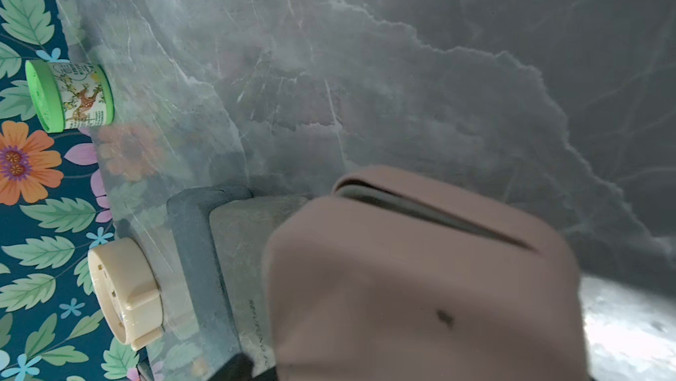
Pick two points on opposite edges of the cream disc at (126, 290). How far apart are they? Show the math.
True size ≈ 13.0 cm
Edges: (107, 243), (148, 343)
Size in pixels = √((148 − 107)² + (343 − 243)²) = 108 px
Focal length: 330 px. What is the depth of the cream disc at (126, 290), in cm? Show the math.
Distance = focal length × true size ÷ size in pixels = 330 × 13.0 ÷ 108 = 39.7 cm
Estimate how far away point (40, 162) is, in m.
0.467
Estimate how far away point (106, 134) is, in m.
0.404
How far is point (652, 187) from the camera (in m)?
0.099
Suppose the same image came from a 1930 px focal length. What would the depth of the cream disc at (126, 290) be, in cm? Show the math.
Distance = focal length × true size ÷ size in pixels = 1930 × 13.0 ÷ 108 = 232.3 cm
